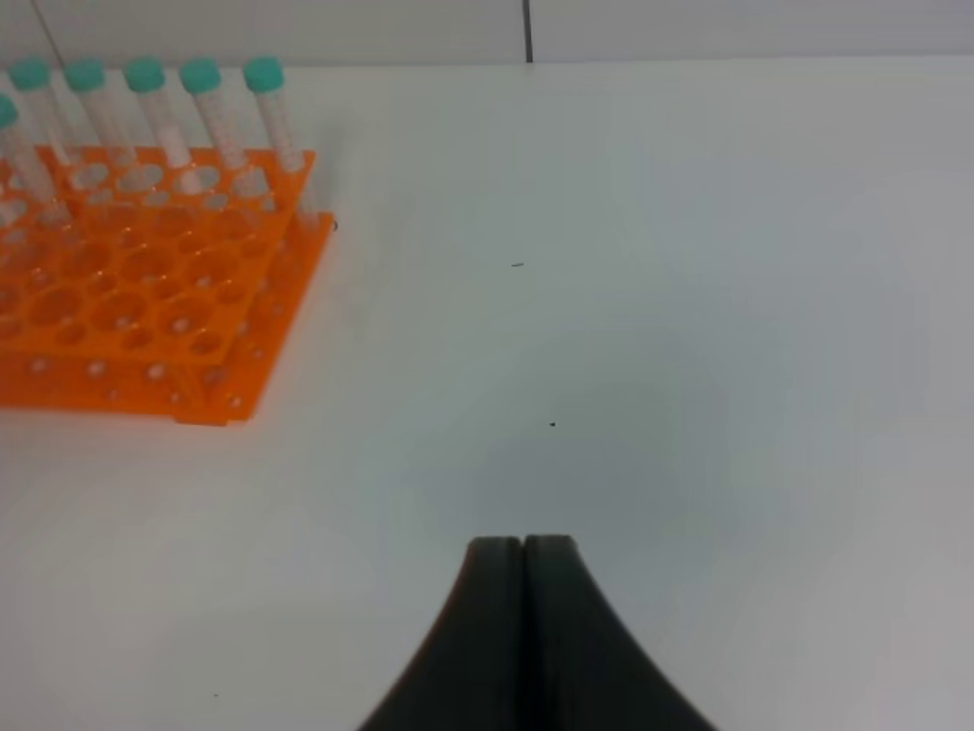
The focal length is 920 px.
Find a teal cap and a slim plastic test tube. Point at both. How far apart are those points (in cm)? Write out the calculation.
Teal cap: pixel (82, 75), depth ≈ 52.3 cm
Slim plastic test tube: pixel (201, 79), depth ≈ 50.8 cm
Difference across the image ≈ 7.1 cm
Depth difference = 52.3 - 50.8 = 1.5 cm
Straight-line distance = sqrt(difference across the image^2 + depth difference^2) = sqrt(7.1^2 + 1.5^2) = 7.3 cm
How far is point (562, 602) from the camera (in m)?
0.10
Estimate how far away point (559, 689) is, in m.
0.08
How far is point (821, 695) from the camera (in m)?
0.38
